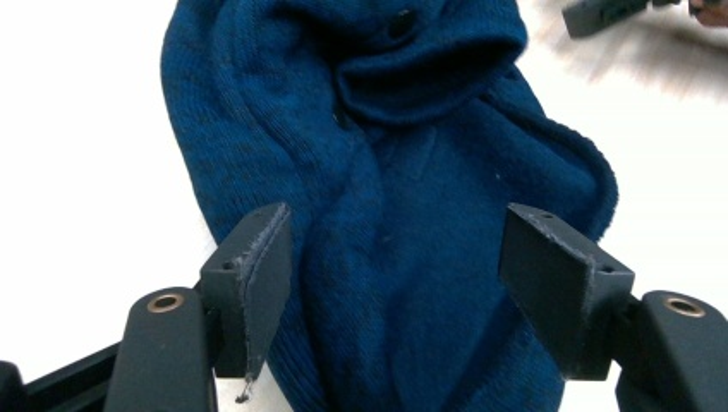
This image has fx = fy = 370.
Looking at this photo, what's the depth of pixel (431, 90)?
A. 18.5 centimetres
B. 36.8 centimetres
A.
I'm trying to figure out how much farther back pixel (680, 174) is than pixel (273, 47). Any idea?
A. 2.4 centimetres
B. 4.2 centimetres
B.
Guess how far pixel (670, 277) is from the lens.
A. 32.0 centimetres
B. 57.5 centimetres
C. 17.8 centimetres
C.
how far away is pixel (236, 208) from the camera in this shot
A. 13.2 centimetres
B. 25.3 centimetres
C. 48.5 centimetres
A.
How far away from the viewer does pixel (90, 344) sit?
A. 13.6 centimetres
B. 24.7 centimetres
A.
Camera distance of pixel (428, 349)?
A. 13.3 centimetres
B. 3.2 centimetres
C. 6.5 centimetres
A.
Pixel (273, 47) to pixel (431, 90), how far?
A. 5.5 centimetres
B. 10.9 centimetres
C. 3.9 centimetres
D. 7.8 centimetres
D.
